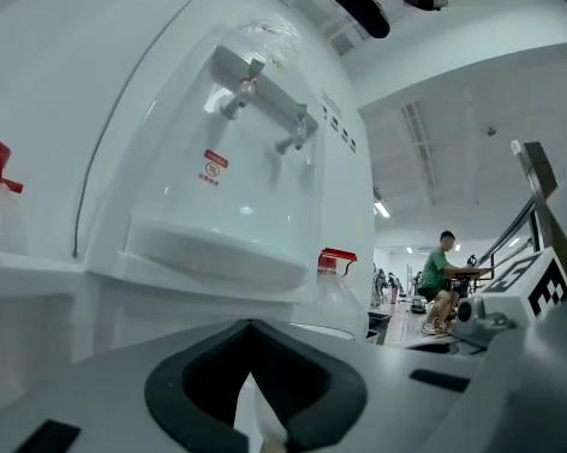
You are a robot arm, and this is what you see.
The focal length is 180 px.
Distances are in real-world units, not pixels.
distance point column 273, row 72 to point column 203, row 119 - 17.8 cm
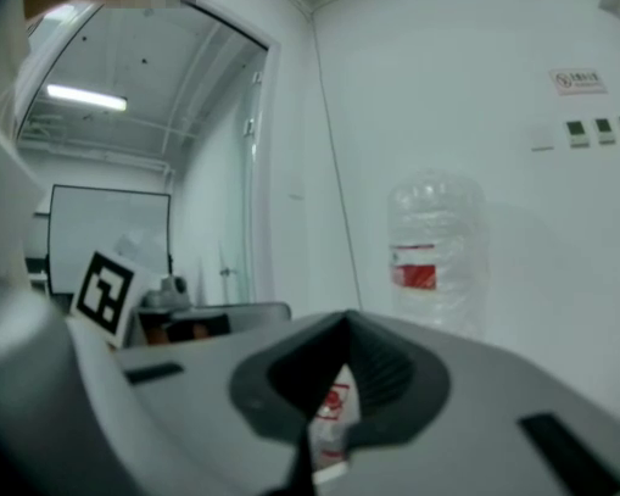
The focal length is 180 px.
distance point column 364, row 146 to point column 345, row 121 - 18.8 cm
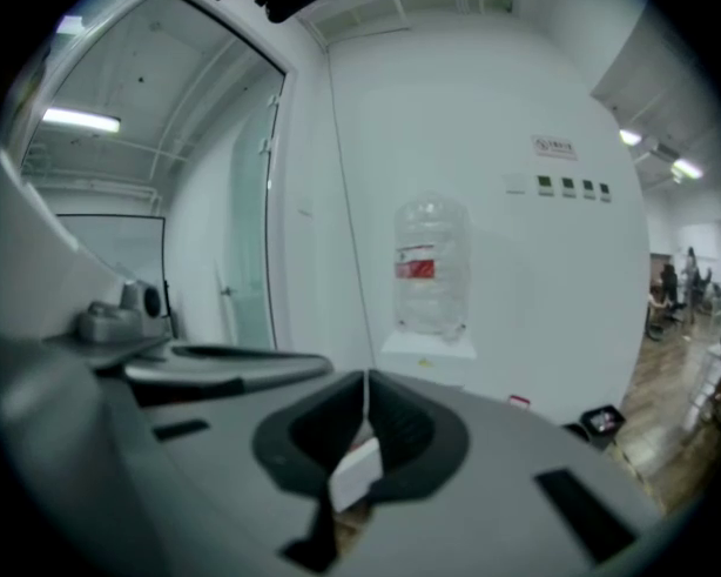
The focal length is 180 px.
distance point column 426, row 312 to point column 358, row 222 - 53.1 cm
